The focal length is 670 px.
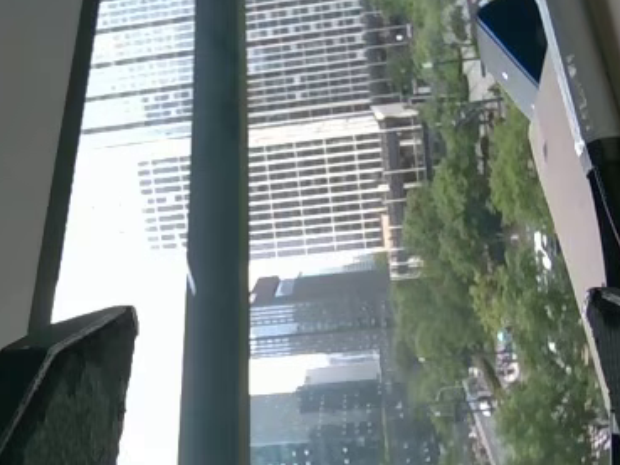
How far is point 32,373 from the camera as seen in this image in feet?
0.229

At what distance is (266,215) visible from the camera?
1.012 meters

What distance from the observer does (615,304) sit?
3.75 inches

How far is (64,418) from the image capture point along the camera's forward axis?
0.072m

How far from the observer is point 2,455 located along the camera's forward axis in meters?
0.060

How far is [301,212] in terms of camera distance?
1.007 meters

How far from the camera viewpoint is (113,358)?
0.297ft
